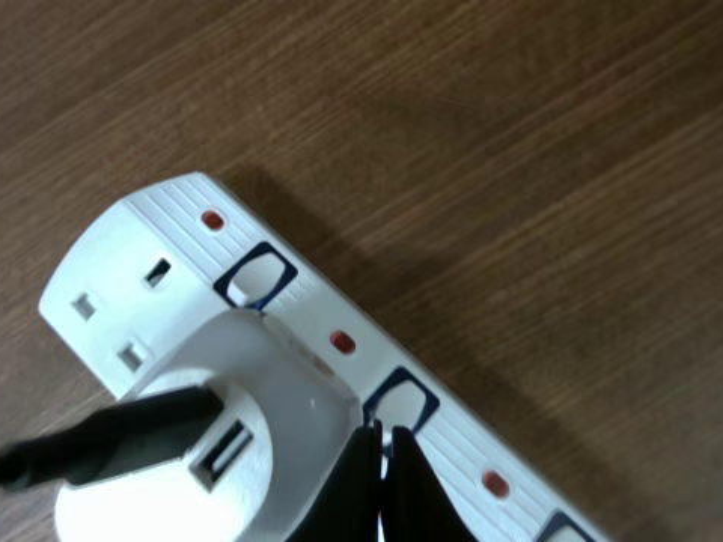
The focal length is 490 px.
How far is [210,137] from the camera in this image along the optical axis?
0.180 m

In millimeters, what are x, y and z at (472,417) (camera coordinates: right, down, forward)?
(31, 40, 133)

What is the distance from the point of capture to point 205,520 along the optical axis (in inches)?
4.00

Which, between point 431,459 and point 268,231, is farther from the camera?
point 268,231

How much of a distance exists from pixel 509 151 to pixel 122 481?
14.0 centimetres

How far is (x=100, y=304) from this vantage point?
0.150 meters

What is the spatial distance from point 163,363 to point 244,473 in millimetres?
32

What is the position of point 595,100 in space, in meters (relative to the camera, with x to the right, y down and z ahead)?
(0.076, -0.056, 0.154)

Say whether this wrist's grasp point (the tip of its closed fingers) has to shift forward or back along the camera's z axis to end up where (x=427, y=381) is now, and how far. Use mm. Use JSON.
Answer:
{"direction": "forward", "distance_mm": 42}

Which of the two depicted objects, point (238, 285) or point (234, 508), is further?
point (238, 285)

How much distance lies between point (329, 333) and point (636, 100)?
4.81 inches

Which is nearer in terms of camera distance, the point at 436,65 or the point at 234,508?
the point at 234,508

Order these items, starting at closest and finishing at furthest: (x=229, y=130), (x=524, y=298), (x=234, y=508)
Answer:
1. (x=234, y=508)
2. (x=524, y=298)
3. (x=229, y=130)

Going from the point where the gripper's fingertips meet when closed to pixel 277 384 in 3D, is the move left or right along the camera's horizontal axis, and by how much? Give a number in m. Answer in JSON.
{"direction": "left", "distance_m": 0.022}

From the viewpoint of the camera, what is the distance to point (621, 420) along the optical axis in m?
0.141

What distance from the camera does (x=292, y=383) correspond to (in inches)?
4.19

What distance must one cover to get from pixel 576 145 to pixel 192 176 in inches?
4.87

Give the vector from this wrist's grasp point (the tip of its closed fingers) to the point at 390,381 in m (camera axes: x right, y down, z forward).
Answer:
(0.004, -0.004, 0.040)

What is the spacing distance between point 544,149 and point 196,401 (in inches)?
4.98

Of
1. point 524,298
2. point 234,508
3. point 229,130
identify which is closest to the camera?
point 234,508

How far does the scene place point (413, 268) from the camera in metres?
0.159

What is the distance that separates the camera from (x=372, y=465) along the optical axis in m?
0.075

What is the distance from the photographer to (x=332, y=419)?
10.8cm

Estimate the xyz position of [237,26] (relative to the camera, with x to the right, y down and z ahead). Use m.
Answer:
(-0.046, -0.092, 0.184)

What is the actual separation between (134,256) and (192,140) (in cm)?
5.4

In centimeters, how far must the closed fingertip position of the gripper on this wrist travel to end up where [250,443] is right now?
2.8

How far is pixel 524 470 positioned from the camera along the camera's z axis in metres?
0.127
